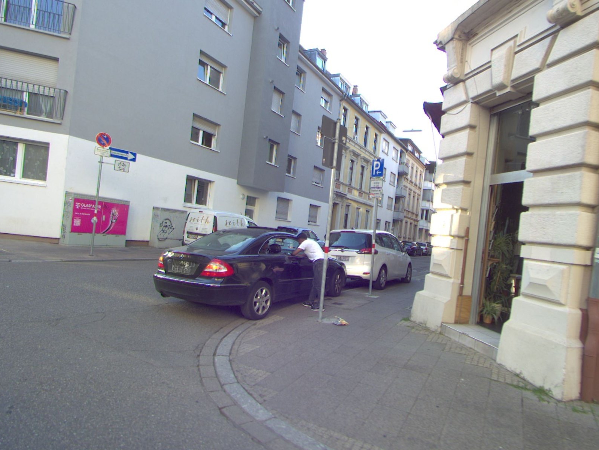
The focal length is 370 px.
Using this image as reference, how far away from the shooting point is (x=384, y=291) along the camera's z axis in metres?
9.98

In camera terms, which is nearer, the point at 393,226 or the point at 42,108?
the point at 42,108

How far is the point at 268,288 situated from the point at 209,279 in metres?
1.13

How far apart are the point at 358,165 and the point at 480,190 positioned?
27945mm

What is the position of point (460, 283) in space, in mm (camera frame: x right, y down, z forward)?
(2497, 866, 5589)

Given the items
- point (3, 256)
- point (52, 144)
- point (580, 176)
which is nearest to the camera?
point (580, 176)

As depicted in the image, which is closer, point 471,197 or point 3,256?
point 471,197

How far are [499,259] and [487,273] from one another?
21.7 inches

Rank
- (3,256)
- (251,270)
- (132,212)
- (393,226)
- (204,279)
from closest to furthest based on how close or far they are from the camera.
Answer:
(204,279) → (251,270) → (3,256) → (132,212) → (393,226)

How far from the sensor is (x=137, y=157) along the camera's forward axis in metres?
11.8

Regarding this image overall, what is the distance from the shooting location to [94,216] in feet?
35.7

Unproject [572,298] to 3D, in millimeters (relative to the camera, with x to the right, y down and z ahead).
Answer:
(2899, 745, 3772)

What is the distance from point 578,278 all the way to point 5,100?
14934 millimetres

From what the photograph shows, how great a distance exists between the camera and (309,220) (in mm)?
26644

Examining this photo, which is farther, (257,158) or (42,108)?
(257,158)

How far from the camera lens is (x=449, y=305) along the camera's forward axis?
5493 millimetres

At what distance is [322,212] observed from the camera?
90.7 feet

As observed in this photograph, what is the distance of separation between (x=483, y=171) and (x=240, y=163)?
15053 millimetres

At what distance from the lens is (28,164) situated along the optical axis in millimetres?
12312

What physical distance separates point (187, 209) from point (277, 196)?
22.8ft

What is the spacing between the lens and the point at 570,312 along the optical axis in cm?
373

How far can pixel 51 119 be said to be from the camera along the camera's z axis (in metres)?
12.5

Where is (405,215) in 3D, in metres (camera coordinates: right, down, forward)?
(13.79, -1.14, 47.64)
